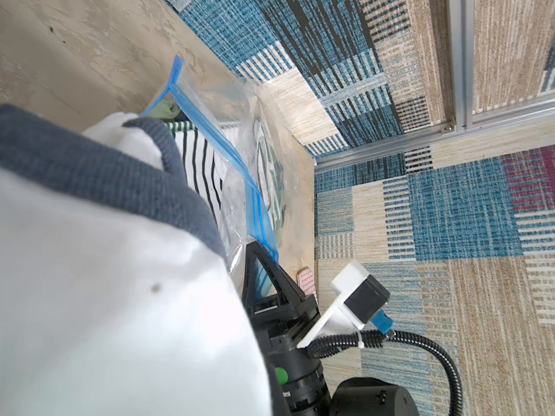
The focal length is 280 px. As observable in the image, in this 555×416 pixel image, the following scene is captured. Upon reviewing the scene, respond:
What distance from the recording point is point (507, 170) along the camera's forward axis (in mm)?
670

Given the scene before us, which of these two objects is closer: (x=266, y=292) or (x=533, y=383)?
(x=266, y=292)

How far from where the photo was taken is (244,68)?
588mm

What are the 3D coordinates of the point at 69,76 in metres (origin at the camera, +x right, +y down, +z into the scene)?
(-0.234, -0.138, 0.299)

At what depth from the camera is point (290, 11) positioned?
0.481m

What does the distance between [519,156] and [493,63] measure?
218 millimetres

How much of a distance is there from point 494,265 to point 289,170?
0.489 m

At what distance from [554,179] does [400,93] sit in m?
0.351

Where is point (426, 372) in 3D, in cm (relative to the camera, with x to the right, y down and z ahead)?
(32.5, 34.2, 63.2)

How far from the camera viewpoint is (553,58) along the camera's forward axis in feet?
1.828

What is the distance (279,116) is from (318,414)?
61.4 centimetres

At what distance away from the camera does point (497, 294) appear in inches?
24.10

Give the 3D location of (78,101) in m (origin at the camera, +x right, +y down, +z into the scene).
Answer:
(-0.226, -0.113, 0.303)

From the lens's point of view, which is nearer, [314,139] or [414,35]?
[414,35]

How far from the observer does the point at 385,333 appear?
25.6 centimetres

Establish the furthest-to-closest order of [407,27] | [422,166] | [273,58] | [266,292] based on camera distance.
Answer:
[422,166]
[273,58]
[407,27]
[266,292]

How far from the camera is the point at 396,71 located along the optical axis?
0.601 m

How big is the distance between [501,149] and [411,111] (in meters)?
0.213

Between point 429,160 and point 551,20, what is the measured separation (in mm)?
322

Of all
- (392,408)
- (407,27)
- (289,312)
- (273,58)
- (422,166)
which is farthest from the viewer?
(422,166)

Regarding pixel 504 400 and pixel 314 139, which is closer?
pixel 504 400

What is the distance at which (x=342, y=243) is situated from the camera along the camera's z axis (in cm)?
81.9

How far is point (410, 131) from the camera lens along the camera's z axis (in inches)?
30.70
